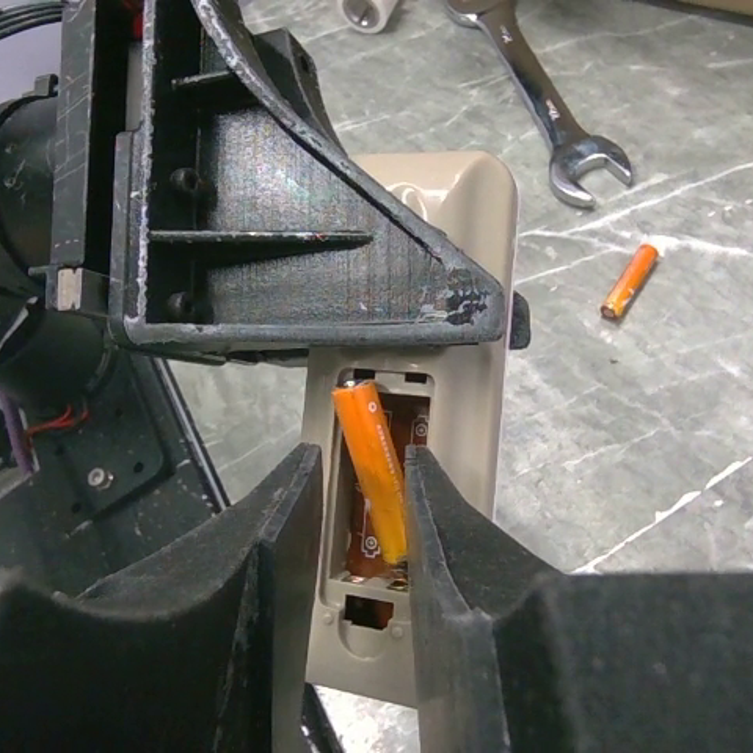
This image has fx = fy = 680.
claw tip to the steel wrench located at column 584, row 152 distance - 302 mm
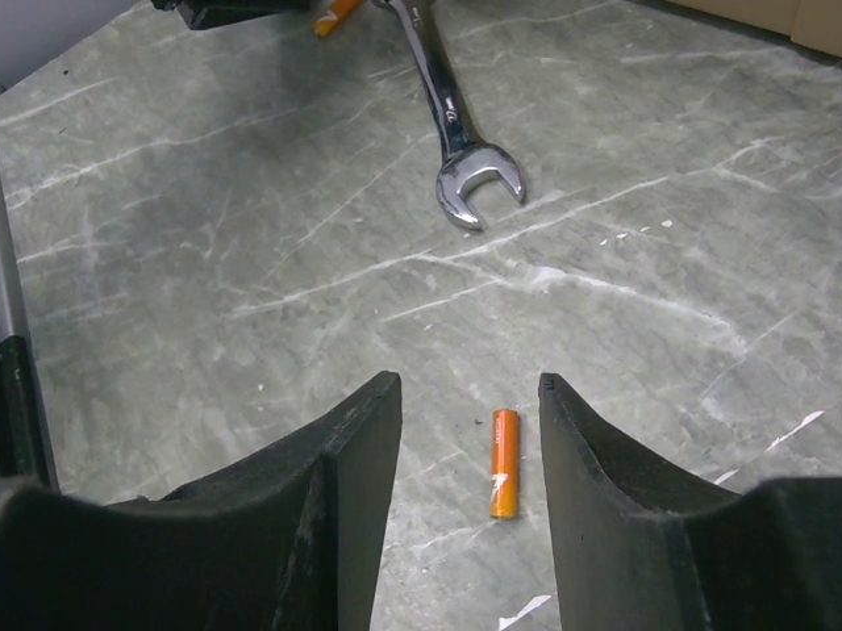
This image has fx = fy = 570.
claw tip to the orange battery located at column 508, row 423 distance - 92 mm
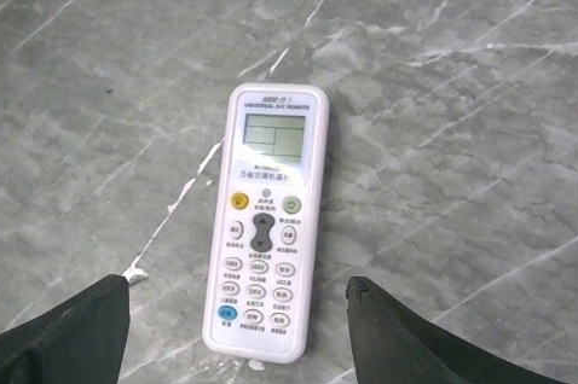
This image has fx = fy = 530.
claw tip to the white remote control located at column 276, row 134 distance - 118 mm
